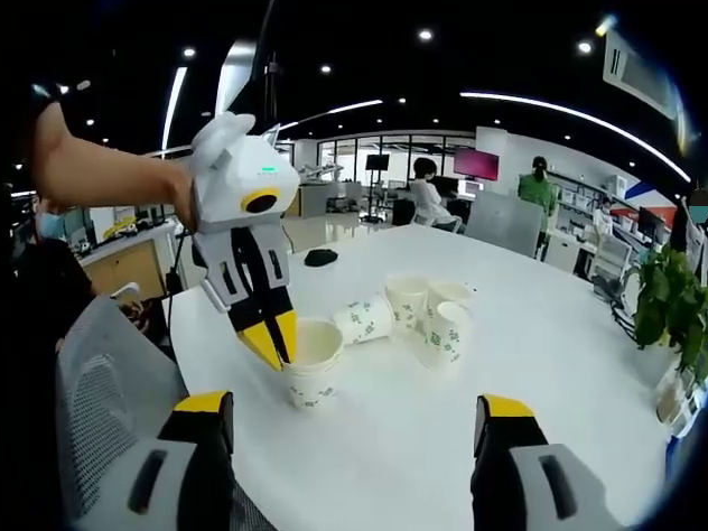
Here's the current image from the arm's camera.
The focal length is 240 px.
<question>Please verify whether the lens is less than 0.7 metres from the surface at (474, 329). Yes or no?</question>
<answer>yes</answer>
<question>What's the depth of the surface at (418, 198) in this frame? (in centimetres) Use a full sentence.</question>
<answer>The surface at (418, 198) sits 233 centimetres from the camera.</answer>
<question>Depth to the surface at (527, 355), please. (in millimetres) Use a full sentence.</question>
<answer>The camera sees the surface at (527, 355) at a depth of 313 millimetres.</answer>
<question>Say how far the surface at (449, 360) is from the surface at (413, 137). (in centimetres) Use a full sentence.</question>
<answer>From the surface at (449, 360) to the surface at (413, 137) it is 607 centimetres.</answer>
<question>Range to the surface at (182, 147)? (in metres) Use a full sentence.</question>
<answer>The surface at (182, 147) is at a depth of 4.29 metres.</answer>
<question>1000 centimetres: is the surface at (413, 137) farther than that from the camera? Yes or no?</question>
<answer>no</answer>
